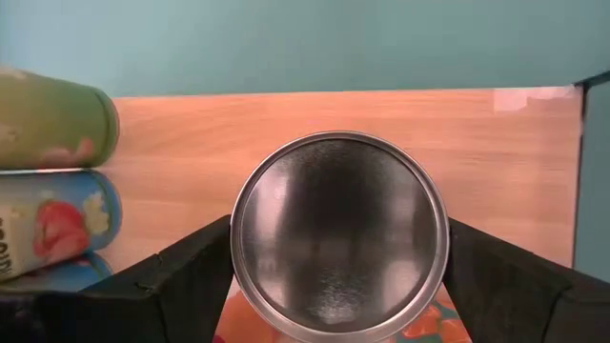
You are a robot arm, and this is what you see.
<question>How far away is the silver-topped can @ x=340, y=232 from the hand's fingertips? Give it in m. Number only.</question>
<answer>0.013</answer>
